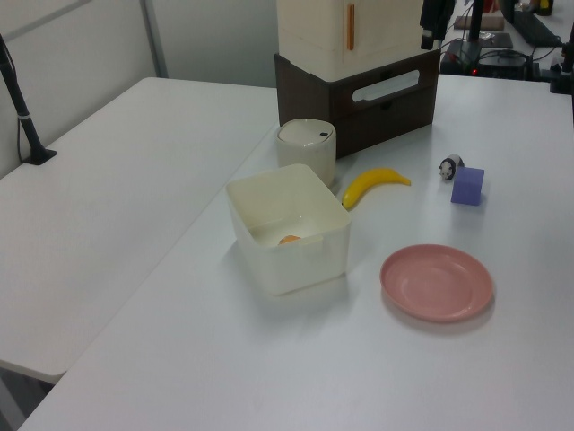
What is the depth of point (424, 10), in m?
0.983
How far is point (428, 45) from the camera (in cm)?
102.1
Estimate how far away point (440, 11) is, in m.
1.004
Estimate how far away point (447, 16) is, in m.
1.072
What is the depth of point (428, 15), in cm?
101.0
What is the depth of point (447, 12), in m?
1.061
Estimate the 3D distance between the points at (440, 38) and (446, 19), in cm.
3.7
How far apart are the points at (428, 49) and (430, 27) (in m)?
0.050
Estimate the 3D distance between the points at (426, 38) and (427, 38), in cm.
0.2
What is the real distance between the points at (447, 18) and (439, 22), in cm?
1.7
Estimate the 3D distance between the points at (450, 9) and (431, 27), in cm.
10.1
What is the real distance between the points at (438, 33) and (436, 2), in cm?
13.7
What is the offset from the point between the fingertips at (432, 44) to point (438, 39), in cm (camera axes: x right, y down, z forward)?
1.9, -2.1, 3.2
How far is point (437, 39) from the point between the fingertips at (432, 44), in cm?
4.3
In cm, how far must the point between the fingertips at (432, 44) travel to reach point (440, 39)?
4.3
